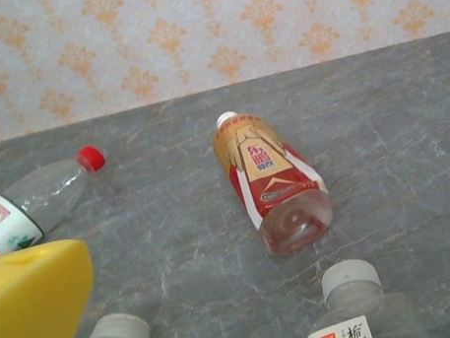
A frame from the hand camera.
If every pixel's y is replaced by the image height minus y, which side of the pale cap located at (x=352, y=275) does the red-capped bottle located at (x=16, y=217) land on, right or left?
Left.
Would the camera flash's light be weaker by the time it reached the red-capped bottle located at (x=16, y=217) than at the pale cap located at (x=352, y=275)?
Yes.
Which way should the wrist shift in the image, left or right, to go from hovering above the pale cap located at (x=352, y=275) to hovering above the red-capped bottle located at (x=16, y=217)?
Left.
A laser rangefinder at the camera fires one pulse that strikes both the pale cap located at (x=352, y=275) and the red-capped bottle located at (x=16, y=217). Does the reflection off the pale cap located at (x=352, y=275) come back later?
No.
